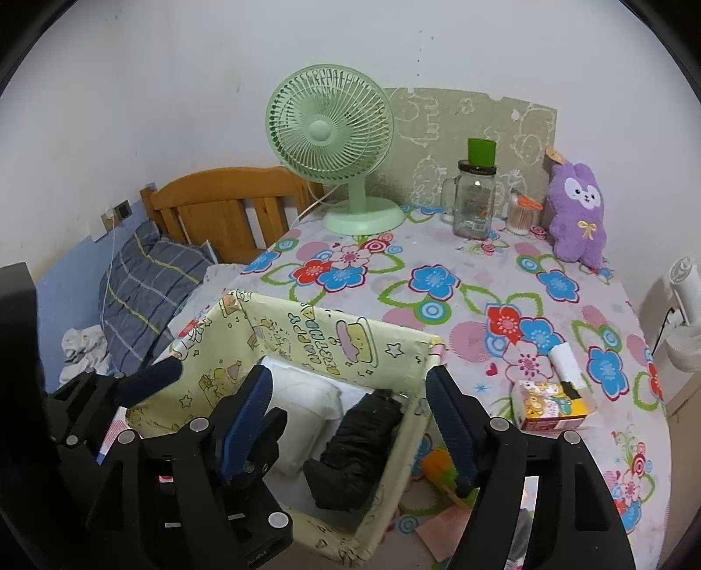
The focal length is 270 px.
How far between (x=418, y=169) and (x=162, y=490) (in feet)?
2.13

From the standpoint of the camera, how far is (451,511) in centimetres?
15.0

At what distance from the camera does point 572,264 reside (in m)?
0.38

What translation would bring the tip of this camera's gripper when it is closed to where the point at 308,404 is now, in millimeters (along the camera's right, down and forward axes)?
(-35, 49, 82)

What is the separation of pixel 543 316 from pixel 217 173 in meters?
0.90

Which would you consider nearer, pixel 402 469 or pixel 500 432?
pixel 500 432

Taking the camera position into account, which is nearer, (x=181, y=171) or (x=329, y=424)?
(x=329, y=424)

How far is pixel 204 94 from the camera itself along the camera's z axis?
22.31 inches

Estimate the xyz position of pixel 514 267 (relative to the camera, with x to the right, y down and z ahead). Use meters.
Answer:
(0.274, -0.054, 0.383)

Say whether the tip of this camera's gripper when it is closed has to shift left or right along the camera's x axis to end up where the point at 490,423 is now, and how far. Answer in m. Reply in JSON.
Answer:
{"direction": "right", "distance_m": 0.045}

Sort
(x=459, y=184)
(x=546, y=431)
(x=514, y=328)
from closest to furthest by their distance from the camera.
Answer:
(x=546, y=431) → (x=514, y=328) → (x=459, y=184)

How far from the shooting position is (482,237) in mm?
448

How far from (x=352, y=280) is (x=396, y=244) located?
4.96 inches

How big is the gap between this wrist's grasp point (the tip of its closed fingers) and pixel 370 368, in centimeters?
9.1

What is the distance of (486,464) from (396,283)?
32.9 centimetres

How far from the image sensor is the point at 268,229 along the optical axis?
0.80 meters

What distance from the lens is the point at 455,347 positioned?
0.28 meters

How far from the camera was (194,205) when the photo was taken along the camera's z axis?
0.85 m

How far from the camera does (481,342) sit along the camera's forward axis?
28.2 cm

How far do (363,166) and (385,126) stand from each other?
7.9 centimetres

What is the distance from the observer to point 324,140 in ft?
1.18

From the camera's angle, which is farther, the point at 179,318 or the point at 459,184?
the point at 179,318

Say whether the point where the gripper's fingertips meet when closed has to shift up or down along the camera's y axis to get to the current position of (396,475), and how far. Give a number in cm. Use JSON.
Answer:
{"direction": "down", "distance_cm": 4.9}

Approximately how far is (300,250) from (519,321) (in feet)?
1.25

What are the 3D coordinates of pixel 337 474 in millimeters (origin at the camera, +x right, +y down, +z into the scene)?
(-8, 117, 155)

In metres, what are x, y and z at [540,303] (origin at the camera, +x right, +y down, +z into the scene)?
(0.273, 0.004, 0.314)

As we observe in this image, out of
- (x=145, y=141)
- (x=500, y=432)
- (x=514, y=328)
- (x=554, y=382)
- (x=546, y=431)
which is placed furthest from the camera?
(x=145, y=141)
